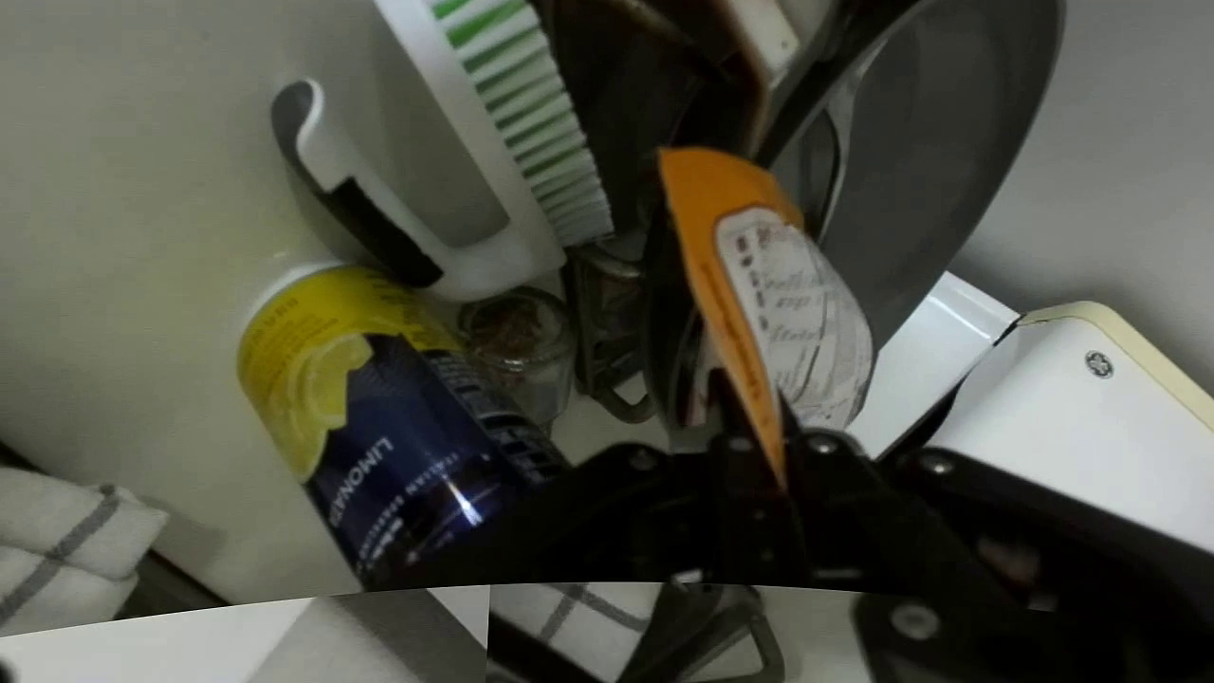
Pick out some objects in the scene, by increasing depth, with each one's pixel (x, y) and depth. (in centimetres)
white scrub brush: [489, 65]; 15.1 cm
blue and yellow can: [401, 446]; 15.7 cm
white checkered towel: [69, 554]; 16.4 cm
small glass jar: [524, 336]; 24.2 cm
white plastic device: [1075, 403]; 38.1 cm

